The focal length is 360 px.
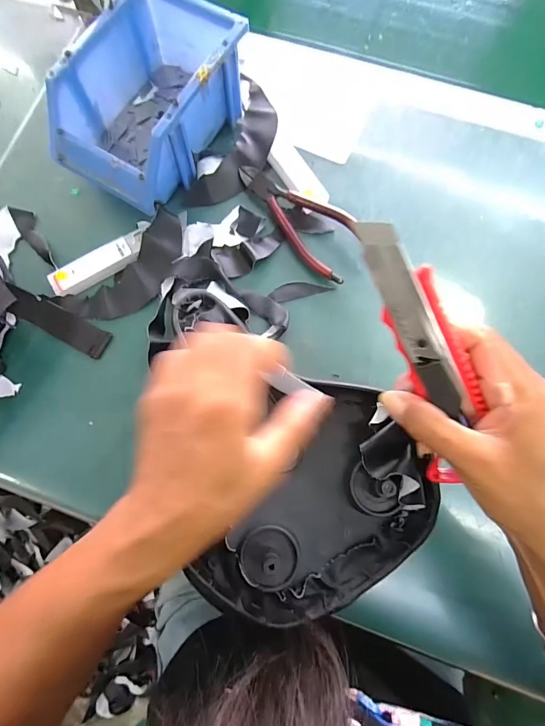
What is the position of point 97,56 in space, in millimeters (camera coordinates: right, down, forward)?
(-162, -280, 333)

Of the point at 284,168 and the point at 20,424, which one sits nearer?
the point at 20,424

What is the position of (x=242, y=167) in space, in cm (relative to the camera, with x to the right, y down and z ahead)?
(-3.2, -19.6, 36.9)

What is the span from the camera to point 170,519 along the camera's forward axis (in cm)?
17.1

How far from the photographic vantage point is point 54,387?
1.040ft

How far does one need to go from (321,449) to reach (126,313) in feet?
0.701

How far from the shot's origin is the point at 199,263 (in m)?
0.334

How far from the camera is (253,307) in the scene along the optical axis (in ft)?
1.101

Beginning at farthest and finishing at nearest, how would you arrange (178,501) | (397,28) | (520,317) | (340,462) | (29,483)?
(397,28) > (520,317) > (29,483) > (340,462) > (178,501)

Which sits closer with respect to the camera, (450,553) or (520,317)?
(450,553)

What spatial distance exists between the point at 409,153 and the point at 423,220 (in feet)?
0.272

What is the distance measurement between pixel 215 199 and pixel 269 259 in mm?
87

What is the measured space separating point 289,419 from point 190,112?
0.287m

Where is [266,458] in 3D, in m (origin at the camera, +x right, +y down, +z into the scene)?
(-0.004, 0.051, 0.189)

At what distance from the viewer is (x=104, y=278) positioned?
1.114 ft

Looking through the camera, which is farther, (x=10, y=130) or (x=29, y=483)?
(x=10, y=130)

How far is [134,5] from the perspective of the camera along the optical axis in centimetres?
34.2

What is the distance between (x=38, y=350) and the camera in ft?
1.056

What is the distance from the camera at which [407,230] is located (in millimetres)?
365

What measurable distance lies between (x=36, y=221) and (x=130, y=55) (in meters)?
0.189

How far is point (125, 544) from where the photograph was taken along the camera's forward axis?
17.3cm

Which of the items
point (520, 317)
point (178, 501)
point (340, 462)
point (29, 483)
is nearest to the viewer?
point (178, 501)

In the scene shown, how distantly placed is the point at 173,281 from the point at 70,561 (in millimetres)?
231
